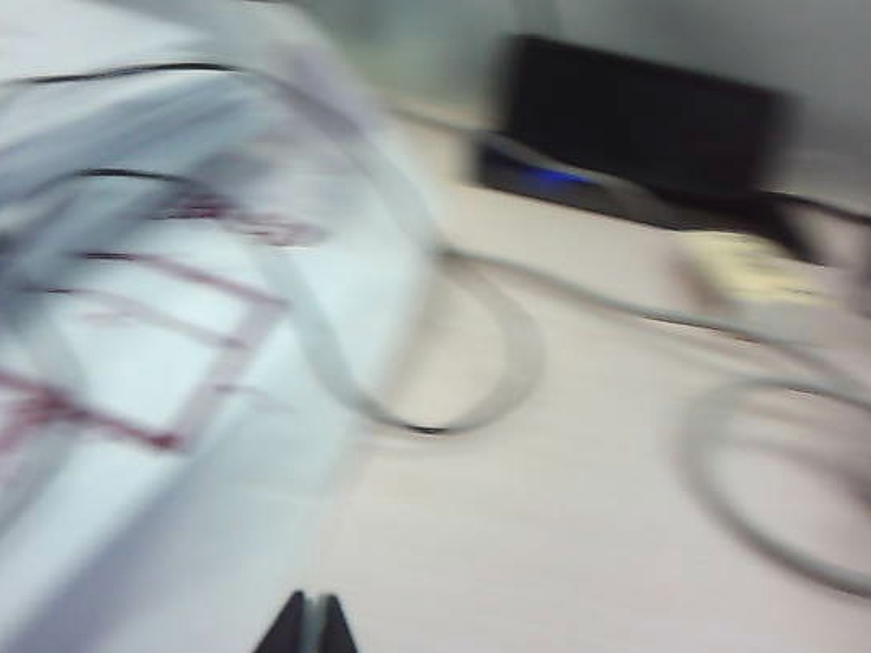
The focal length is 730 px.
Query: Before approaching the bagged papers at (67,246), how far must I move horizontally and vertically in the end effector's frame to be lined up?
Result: left 0.124 metres, down 0.044 metres
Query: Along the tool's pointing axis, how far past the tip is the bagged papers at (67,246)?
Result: 0.213 metres
